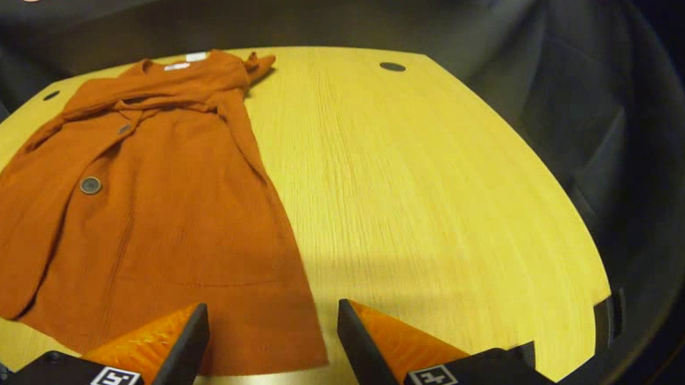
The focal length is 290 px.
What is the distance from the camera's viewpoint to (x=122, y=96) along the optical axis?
303 mm

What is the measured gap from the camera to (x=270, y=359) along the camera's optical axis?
0.451 feet

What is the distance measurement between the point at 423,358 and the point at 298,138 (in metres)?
0.268

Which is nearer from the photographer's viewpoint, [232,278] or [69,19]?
[232,278]

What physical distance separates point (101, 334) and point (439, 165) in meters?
0.347

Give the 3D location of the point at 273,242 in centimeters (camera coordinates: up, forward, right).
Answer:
(-4.2, 20.0, -4.9)

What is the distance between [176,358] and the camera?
0.077 metres

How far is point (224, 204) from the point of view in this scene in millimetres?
218

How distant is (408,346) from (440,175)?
8.54 inches

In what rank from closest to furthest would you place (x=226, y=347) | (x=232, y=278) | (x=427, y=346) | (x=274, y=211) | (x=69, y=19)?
1. (x=427, y=346)
2. (x=226, y=347)
3. (x=232, y=278)
4. (x=274, y=211)
5. (x=69, y=19)

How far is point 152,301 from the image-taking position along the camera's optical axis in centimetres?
14.5

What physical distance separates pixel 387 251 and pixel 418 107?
0.928 feet

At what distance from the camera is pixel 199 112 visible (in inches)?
12.65

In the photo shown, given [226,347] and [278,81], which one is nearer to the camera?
[226,347]

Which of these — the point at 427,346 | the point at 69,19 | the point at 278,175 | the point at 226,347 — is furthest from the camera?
the point at 69,19

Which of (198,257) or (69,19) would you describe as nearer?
(198,257)

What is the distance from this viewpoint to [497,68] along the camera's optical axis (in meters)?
0.679

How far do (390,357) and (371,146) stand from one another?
25.1 centimetres

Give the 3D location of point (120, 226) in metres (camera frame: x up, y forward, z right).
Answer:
(-0.033, 0.178, -0.179)

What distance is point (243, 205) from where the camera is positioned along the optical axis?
220 millimetres

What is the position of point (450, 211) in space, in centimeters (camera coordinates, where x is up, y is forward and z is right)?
(-2.0, 24.7, 10.0)

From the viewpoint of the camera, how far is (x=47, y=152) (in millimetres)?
220

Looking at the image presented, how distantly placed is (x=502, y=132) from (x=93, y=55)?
946 millimetres
